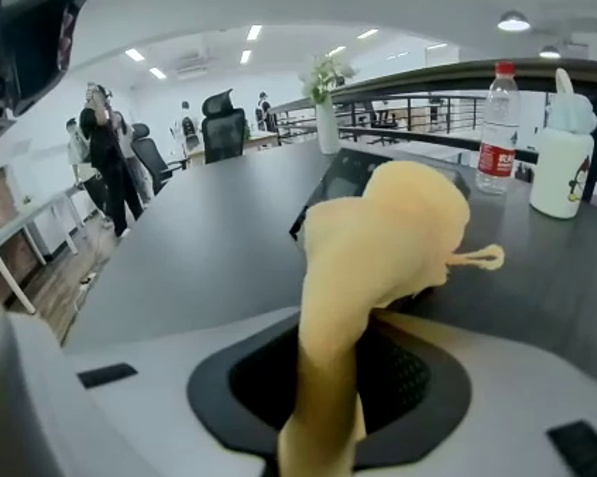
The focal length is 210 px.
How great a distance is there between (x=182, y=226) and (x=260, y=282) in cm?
27.0

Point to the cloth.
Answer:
(373, 244)

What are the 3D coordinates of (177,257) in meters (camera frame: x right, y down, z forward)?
(-0.193, 0.034, 0.328)

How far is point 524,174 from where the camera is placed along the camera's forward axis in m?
4.328

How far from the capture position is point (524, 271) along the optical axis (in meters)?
0.151

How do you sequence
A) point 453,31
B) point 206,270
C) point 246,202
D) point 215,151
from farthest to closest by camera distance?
point 453,31, point 215,151, point 246,202, point 206,270

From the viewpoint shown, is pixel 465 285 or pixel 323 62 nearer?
pixel 465 285

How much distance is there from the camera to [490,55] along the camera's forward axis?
256.4 cm

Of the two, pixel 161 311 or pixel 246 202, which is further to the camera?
pixel 246 202

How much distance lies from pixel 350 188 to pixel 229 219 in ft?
0.904

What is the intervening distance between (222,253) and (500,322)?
1.103 feet

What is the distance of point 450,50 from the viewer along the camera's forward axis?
2.923 metres

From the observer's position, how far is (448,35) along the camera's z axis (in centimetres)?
223.8

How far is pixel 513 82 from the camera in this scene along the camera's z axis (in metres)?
0.174

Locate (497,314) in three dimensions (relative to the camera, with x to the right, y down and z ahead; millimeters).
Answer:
(163, 72, 133)

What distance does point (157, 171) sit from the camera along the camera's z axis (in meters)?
2.014

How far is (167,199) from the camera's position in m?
0.603

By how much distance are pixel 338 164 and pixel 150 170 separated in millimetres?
2421
